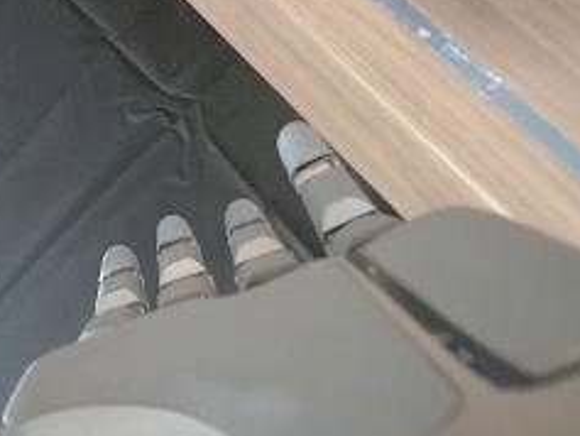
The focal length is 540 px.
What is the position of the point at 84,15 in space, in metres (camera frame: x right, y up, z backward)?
(-0.212, 0.198, -0.535)

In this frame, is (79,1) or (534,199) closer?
(534,199)

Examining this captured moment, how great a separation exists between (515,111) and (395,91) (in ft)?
0.270

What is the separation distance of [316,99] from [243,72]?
10.8 cm

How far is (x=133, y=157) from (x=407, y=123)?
0.268m

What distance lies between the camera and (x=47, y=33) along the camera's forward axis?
0.531 m

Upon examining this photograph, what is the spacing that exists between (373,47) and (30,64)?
0.379 metres

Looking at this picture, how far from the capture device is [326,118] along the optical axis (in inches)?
19.13

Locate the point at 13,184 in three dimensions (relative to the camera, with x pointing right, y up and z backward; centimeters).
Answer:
(-28.4, 2.9, -51.7)

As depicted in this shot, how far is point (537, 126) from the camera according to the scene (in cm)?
27.6

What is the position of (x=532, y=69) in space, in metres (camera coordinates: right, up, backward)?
(0.086, 0.053, -0.246)

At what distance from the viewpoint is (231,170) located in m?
0.531

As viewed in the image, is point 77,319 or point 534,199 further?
point 77,319

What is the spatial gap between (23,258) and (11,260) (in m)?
0.014

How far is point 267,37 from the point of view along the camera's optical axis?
1.438 ft

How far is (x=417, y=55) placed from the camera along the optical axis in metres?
0.297

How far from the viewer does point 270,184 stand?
21.01 inches

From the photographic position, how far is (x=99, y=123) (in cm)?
52.6

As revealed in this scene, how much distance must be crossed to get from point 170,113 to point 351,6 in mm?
268

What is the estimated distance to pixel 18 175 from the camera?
518 millimetres
